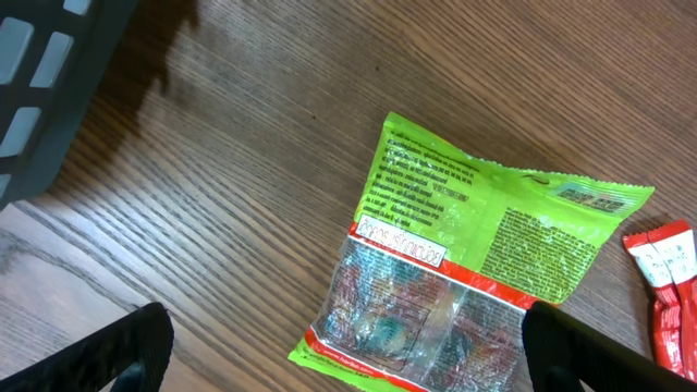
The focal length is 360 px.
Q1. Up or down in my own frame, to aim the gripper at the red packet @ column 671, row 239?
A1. Shift down.

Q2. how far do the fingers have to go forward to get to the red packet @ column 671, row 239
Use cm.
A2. I'd say 10.1 cm.

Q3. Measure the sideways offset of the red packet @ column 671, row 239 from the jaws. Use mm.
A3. Probably 187 mm to the right.

